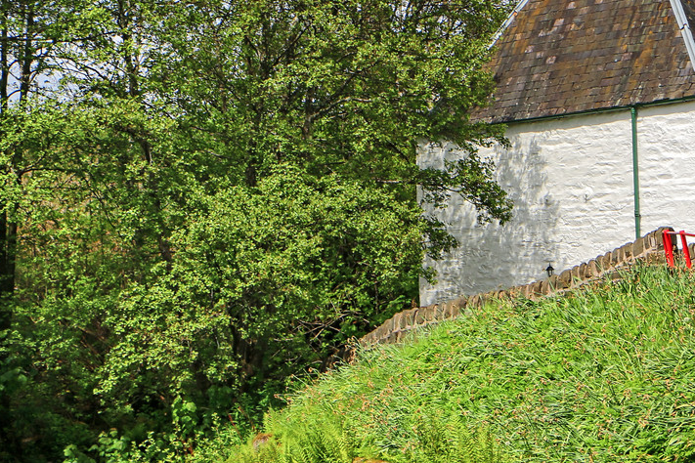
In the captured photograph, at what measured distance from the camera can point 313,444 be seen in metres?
15.9

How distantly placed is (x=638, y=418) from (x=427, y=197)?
1273cm

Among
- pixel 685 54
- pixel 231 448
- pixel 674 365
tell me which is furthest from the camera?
pixel 685 54

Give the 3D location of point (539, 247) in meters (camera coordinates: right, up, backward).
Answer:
(3.57, -0.30, -24.85)

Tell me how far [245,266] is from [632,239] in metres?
7.34

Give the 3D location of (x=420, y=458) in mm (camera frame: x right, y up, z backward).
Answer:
(734, -2264, -13358)

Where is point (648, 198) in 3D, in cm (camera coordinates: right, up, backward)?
(530, 58, -2338)

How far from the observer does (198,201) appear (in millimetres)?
20939

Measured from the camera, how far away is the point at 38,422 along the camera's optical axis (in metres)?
25.5

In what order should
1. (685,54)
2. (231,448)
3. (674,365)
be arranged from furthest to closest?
(685,54) > (231,448) > (674,365)

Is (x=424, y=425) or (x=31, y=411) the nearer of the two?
(x=424, y=425)

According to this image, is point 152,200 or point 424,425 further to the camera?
point 152,200

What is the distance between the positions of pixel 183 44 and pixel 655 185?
8481mm

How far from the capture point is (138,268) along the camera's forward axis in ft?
74.8

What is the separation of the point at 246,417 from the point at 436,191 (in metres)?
5.99

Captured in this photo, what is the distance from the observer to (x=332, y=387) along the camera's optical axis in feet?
64.0

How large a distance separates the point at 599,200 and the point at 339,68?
5.47 meters

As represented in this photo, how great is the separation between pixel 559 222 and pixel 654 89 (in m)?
3.03

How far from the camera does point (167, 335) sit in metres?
20.5

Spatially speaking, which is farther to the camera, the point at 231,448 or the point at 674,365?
the point at 231,448

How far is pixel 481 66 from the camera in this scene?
79.5 ft

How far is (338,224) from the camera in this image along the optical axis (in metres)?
21.2

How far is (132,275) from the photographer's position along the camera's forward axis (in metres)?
22.7
